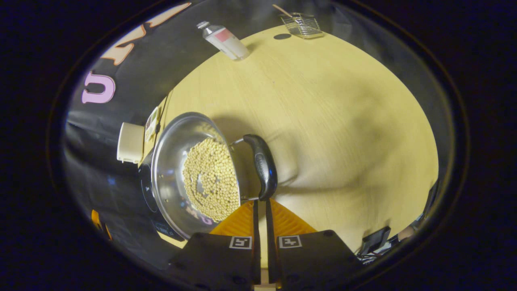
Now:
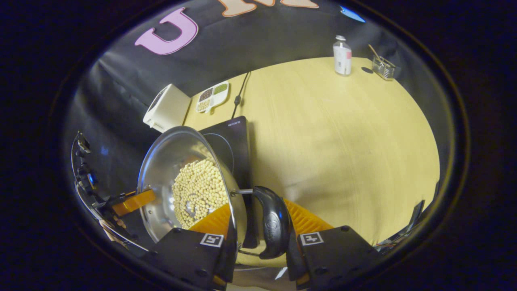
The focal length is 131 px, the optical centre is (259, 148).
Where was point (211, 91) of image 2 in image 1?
[151, 119]
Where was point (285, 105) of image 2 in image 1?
hidden
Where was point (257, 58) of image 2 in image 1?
[170, 77]
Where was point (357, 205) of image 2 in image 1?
hidden
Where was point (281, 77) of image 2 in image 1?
[186, 90]
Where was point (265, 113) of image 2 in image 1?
hidden
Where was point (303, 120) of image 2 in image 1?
hidden
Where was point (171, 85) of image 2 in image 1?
[124, 123]
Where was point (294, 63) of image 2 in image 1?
[201, 66]
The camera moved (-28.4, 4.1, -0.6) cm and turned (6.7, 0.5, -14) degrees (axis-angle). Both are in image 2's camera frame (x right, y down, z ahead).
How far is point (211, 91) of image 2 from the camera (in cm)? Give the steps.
Match in image 1: (151, 119)
Lens distortion: too large to triangulate
Depth ≈ 48.3 cm
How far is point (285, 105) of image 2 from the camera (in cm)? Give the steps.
Match in image 1: hidden, so can't triangulate
Depth ≈ 34.6 cm
